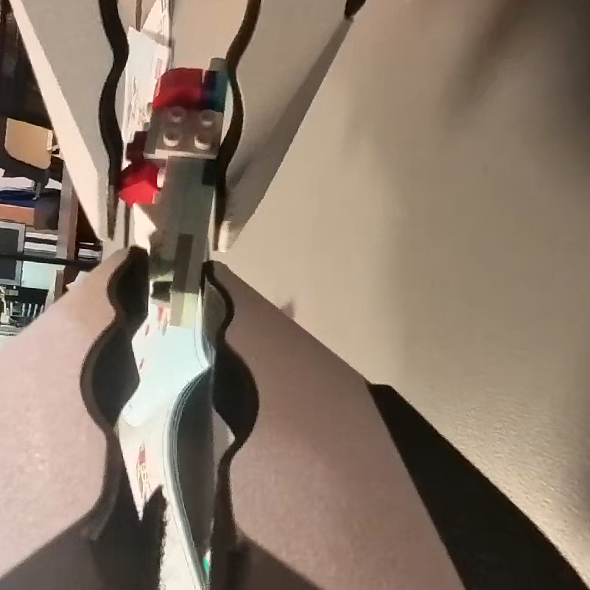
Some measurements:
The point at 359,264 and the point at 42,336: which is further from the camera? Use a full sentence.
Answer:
Ranking the point at 359,264 and the point at 42,336 by depth, the farther comes out as the point at 359,264.
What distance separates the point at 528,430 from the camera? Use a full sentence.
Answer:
Judging by eye, the point at 528,430 is 4.8 inches from the camera.
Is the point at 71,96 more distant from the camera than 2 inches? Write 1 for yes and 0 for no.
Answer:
1
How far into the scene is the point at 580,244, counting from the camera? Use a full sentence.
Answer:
The point at 580,244 is at a depth of 4.7 inches.
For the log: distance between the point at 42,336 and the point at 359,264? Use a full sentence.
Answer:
A string stretched from the point at 42,336 to the point at 359,264 would measure 4.1 inches.
